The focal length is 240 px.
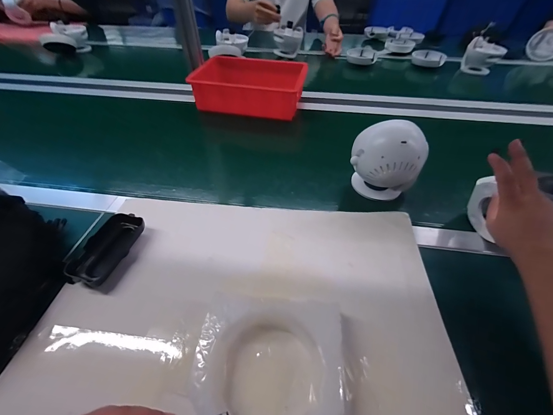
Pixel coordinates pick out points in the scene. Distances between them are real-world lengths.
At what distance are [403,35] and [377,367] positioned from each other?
1363 mm

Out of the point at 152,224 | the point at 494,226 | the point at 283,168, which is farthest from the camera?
the point at 283,168

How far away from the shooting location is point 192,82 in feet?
2.039

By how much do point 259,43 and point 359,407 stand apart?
161.8cm

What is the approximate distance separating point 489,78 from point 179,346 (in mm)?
1517

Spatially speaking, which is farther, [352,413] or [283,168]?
[283,168]

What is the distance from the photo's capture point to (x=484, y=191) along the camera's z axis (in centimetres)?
37.3

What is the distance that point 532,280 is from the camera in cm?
27.6

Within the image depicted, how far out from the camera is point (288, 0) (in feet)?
3.923

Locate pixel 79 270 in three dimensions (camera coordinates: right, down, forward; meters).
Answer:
(-0.269, 0.086, 0.332)

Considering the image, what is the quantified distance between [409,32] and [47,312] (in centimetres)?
155.0

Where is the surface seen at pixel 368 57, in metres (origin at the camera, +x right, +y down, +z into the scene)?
(0.347, -0.565, 0.915)

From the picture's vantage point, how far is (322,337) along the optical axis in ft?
0.861

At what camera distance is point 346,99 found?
0.808m

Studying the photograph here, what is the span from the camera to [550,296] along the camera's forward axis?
25.6 cm

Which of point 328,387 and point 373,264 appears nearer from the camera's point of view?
point 328,387

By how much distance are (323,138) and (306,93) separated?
0.155m

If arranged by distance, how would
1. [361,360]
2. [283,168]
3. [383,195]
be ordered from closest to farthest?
[361,360]
[383,195]
[283,168]

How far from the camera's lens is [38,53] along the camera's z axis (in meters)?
1.290

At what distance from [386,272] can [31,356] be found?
0.443 metres

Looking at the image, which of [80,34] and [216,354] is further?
[80,34]

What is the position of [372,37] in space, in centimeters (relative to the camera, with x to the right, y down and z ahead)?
(45.4, -80.6, 115.5)

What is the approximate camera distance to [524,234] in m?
0.290
